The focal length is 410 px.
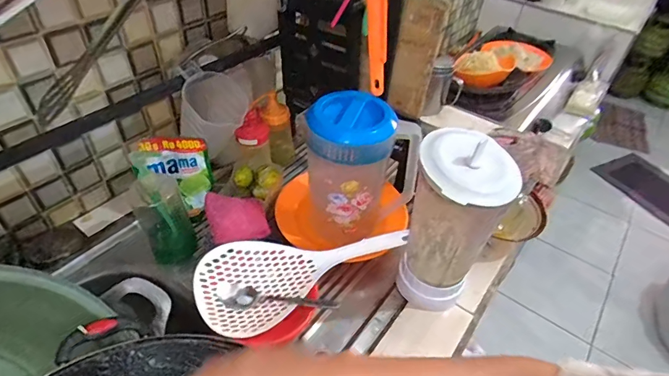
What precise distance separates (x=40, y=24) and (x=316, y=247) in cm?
49.1

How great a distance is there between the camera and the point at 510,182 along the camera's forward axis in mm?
464

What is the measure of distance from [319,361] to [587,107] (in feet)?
4.841

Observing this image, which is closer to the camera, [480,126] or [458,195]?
[458,195]

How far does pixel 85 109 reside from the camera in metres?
0.604

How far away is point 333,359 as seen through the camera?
33.2 centimetres

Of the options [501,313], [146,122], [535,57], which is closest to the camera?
[146,122]

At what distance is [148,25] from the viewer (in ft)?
2.066

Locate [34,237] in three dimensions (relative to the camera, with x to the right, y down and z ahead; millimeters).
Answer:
(-454, 75, 627)

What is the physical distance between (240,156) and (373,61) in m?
0.341

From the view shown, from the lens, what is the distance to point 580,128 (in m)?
1.330

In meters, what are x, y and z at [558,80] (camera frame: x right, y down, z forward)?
(0.786, -0.376, 1.452)

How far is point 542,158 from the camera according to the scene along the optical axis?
84.8 centimetres

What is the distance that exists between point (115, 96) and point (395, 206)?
48.5 cm

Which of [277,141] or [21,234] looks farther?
[277,141]

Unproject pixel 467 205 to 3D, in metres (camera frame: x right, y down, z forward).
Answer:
(0.141, 0.018, 0.439)

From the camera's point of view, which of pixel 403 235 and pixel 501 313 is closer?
pixel 403 235

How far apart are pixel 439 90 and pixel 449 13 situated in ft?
2.316

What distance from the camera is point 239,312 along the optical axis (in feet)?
1.796

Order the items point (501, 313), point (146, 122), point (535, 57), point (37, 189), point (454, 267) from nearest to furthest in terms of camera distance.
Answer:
1. point (454, 267)
2. point (37, 189)
3. point (146, 122)
4. point (535, 57)
5. point (501, 313)

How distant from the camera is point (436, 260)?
52.8 centimetres

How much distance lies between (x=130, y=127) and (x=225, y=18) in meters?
0.243

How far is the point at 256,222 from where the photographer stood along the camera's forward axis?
626 mm
